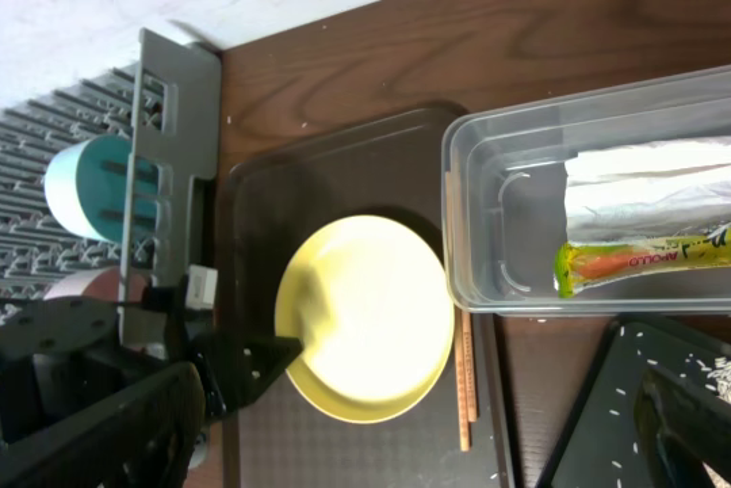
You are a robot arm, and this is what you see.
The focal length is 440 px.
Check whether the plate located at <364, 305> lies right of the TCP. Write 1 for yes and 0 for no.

0

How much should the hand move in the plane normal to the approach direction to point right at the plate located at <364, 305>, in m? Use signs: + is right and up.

[-0.048, -0.157]

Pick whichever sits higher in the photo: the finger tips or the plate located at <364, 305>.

the plate located at <364, 305>

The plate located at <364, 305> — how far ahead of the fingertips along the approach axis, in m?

0.283

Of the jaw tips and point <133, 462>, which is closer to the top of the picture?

the jaw tips

